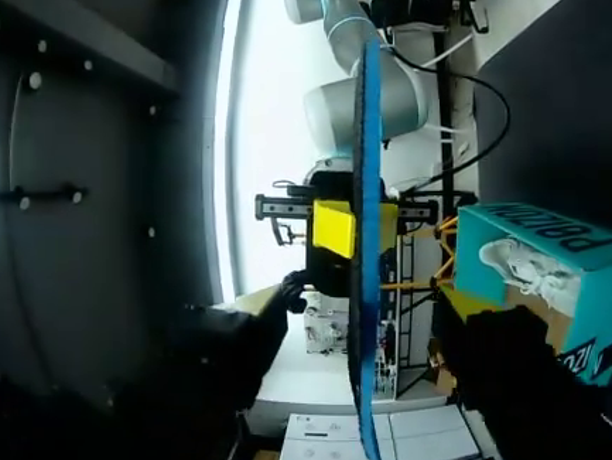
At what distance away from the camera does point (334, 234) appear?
15.2 cm

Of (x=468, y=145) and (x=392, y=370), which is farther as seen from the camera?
(x=392, y=370)

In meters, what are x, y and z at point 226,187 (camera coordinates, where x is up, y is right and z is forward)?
(0.442, -0.881, 3.189)

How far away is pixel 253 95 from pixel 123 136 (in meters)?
1.550

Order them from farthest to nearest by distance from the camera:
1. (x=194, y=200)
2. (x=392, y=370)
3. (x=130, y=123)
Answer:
1. (x=194, y=200)
2. (x=392, y=370)
3. (x=130, y=123)

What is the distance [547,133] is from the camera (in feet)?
1.346

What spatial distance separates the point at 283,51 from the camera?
2941 millimetres

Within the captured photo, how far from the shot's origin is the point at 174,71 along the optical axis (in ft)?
9.261

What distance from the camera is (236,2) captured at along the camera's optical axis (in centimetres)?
257.9

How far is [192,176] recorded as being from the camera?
10.377 feet

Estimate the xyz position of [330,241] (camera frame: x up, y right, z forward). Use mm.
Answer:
(-6, 13, 157)

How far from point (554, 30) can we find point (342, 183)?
20.72 inches

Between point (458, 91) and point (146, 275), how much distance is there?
12.933ft

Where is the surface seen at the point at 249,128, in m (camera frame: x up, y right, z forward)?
(1.123, -0.666, 3.196)

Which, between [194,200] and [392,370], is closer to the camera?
[392,370]

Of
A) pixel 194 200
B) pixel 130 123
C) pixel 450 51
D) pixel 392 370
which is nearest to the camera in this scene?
pixel 450 51

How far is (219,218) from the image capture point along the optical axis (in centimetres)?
308.3

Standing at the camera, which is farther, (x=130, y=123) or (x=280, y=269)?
(x=280, y=269)

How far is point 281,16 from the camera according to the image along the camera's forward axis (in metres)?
2.849

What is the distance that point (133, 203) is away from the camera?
283.6 cm

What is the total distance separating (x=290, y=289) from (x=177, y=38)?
3133 millimetres

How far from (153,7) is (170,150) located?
1730mm

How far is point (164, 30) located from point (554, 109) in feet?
12.685
